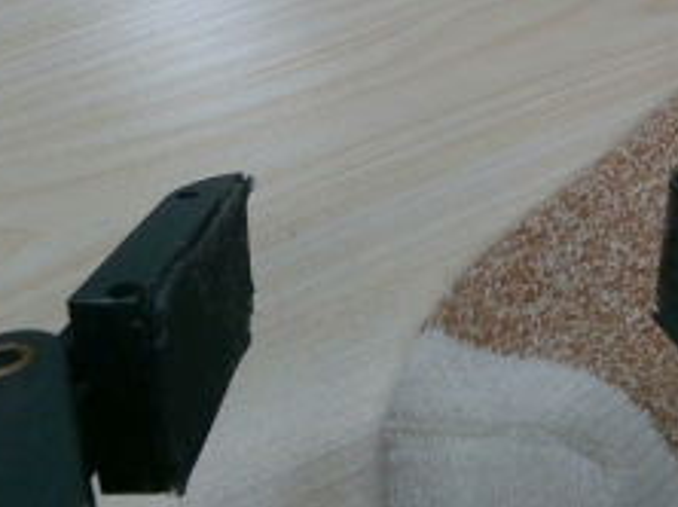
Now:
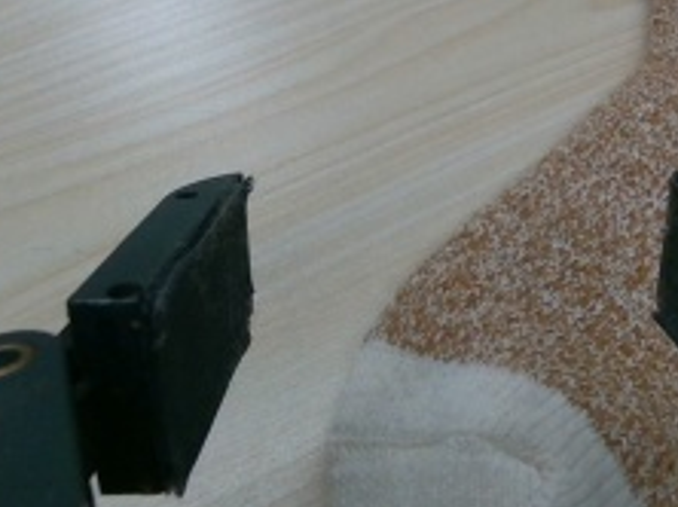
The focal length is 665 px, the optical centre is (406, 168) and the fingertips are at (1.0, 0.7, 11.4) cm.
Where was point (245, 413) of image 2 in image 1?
[300, 395]
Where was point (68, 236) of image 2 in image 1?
[126, 212]
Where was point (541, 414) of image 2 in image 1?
[604, 411]
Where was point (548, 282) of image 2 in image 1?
[606, 282]
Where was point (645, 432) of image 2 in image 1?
out of view
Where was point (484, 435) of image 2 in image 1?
[547, 428]
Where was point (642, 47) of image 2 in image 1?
out of view
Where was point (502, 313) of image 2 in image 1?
[560, 309]
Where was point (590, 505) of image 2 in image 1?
[654, 504]
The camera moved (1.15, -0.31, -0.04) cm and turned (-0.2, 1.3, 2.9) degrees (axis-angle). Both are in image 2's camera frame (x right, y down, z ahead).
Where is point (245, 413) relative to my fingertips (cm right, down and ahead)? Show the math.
Match in image 1: (300, 395)
Lens distortion: small
With the camera's turn undone = (300, 395) rotated by (0.2, -1.3, -2.9) degrees = (296, 399)
Parallax in x = 296 - 245 = 51 px
Pixels from centre = 296 - 406 = -110 px
Depth = (focal length * move right - pixels from centre * move ahead) / parallax = (665 * 1.15 - (-110) * (-0.04)) / 51 = (764.75 - 4.4) / 51 = 760.35 / 51 = 14.9 cm
Right of the camera = (x - centre x) * depth / focal length = (245 - 406) * 14.9 / 665 = -3.6 cm
Down from the camera = (y - centre y) * depth / focal length = (413 - 168) * 14.9 / 665 = 5.5 cm
Offset = (right, down, depth) - fingertips = (-3.6, 5.5, 14.9) - (1.0, 0.7, 11.4) = (-4.6, 4.8, 3.5) cm
Between the fingers? no
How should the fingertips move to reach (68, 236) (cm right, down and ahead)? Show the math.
Match in image 1: (126, 212)
Lens distortion: small
With the camera's turn undone = (126, 212) rotated by (0.2, -1.3, -2.9) degrees = (111, 225)
Parallax in x = 111 - 68 = 43 px
Pixels from centre = 111 - 406 = -295 px
Depth = (focal length * move right - pixels from centre * move ahead) / parallax = (665 * 1.15 - (-295) * (-0.04)) / 43 = (764.75 - 11.8) / 43 = 752.95 / 43 = 17.5 cm
Right of the camera = (x - centre x) * depth / focal length = (68 - 406) * 17.5 / 665 = -8.9 cm
Down from the camera = (y - centre y) * depth / focal length = (236 - 168) * 17.5 / 665 = 1.8 cm
Offset = (right, down, depth) - fingertips = (-8.9, 1.8, 17.5) - (1.0, 0.7, 11.4) = (-9.9, 1.1, 6.1) cm
Between the fingers? no
